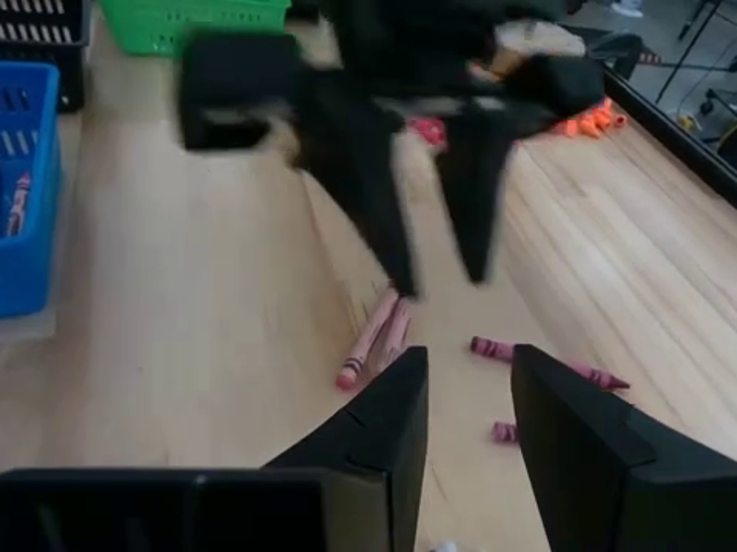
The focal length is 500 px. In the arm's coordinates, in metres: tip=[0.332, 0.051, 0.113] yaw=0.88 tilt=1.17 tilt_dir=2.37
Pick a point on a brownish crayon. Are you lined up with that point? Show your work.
Brownish crayon: pixel (366, 341)
Where the gripper would land if lowered vertically: below the picture
Error right in the picture ≈ -0.022 m
Error up in the picture ≈ 0.101 m
Picture right, in the arm's axes = (cos(yaw), sin(yaw)) = (cos(0.88), sin(0.88)) = (0.637, 0.771)
Picture up, in the arm's axes = (-sin(yaw), cos(yaw)) = (-0.771, 0.637)
Move = error right × picture right + error up × picture up = -0.022 × (0.637, 0.771) + 0.101 × (-0.771, 0.637) = (-0.092, 0.047) m
Goal = tip + move = (0.332, 0.051) + (-0.092, 0.047) = (0.240, 0.098) m
Distance to move = √((-0.092)² + 0.047²) = 0.103 m
Lined up (within 0.02 m)? 0.103 ≥ 0.02, so no
